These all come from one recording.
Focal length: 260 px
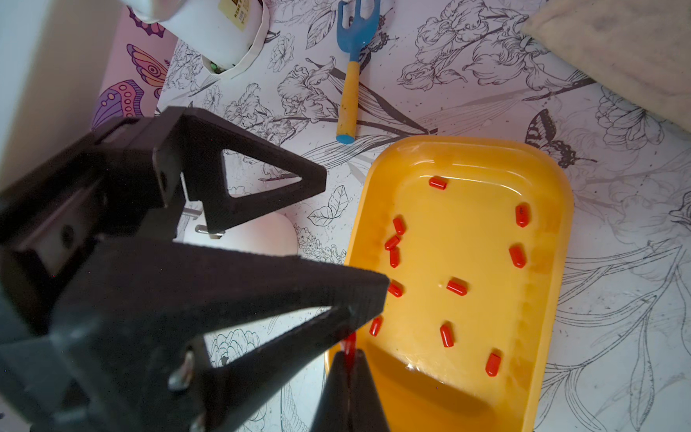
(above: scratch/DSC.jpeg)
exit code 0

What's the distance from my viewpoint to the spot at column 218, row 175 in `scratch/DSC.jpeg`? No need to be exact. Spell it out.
fifteen centimetres
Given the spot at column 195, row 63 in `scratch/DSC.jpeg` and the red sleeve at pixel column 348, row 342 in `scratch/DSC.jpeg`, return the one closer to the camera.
the red sleeve at pixel column 348, row 342 in `scratch/DSC.jpeg`
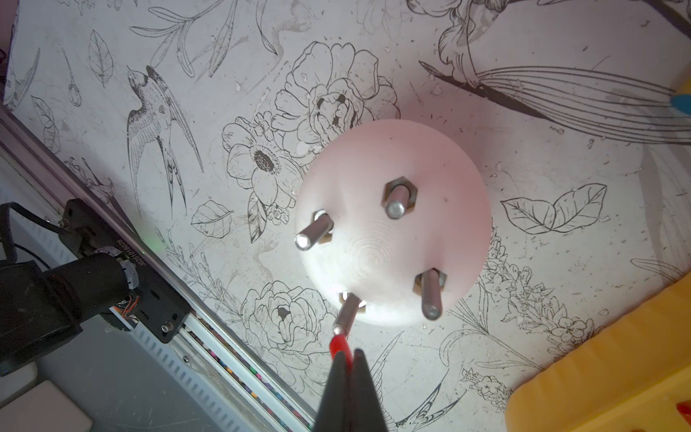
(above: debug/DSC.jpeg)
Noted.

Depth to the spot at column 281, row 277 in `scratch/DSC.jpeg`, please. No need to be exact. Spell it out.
seven centimetres
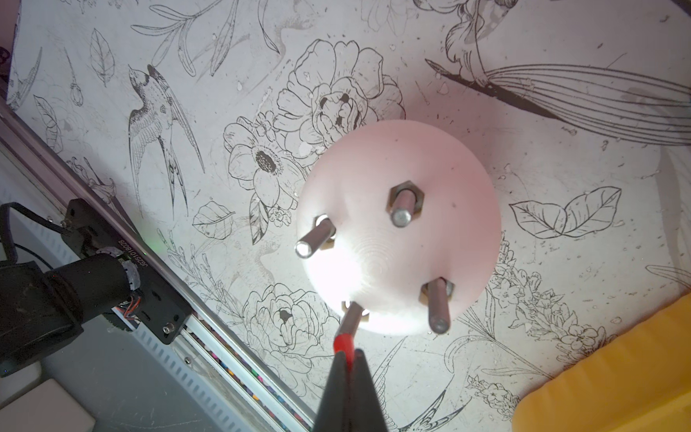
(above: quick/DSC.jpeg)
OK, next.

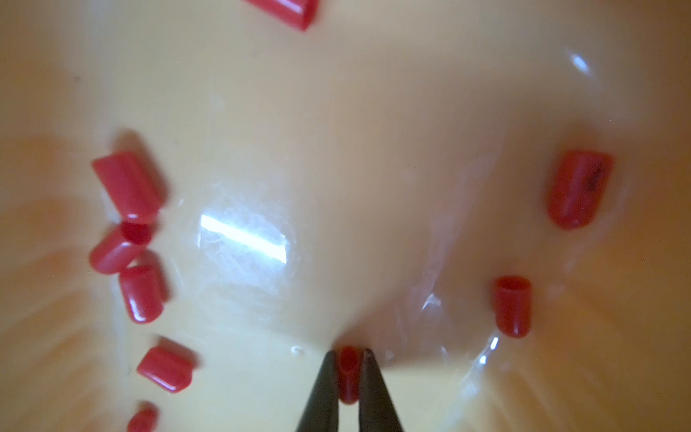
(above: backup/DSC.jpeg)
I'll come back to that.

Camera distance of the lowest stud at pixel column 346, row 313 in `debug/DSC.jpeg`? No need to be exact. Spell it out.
twelve centimetres
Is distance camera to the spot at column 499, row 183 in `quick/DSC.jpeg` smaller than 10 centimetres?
nope
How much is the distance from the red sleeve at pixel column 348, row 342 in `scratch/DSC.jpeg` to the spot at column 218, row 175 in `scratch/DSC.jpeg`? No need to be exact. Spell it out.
eleven centimetres
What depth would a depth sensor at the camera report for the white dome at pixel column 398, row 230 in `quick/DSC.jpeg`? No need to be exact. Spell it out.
eleven centimetres
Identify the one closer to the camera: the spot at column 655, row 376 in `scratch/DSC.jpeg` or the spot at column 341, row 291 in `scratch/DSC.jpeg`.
the spot at column 341, row 291 in `scratch/DSC.jpeg`
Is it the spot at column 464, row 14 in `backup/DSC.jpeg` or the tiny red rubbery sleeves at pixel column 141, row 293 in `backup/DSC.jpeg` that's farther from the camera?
the tiny red rubbery sleeves at pixel column 141, row 293 in `backup/DSC.jpeg`
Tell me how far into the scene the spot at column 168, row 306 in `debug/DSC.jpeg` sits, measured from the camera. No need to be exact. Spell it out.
thirty-three centimetres
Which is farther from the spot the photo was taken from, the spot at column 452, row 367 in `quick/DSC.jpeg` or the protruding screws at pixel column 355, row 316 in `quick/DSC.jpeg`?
the spot at column 452, row 367 in `quick/DSC.jpeg`
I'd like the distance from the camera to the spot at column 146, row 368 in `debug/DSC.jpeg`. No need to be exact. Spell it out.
thirty-eight centimetres
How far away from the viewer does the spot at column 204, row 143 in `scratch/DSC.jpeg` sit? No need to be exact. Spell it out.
fourteen centimetres
